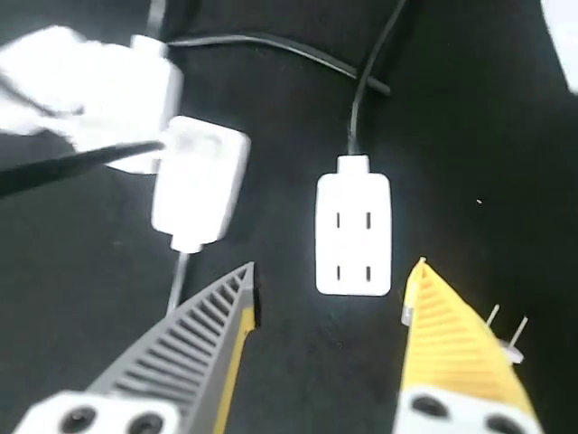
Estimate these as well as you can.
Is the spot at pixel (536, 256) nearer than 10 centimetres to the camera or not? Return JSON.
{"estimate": false}
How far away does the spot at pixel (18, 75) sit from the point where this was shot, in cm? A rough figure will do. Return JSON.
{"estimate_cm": 17}
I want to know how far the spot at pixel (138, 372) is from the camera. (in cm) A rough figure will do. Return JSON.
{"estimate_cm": 8}
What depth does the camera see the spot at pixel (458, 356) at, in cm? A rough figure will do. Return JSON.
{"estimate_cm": 9}
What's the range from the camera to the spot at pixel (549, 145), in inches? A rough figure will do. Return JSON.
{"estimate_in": 7}
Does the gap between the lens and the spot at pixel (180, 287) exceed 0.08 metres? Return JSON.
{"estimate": true}
